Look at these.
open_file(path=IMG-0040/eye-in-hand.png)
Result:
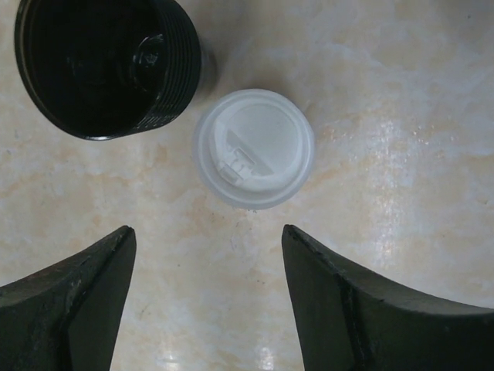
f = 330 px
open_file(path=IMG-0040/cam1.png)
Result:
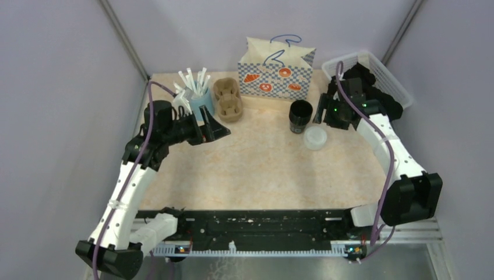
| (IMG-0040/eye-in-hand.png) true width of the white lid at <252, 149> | 4 inches |
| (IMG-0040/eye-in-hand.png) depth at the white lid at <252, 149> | 10 inches |
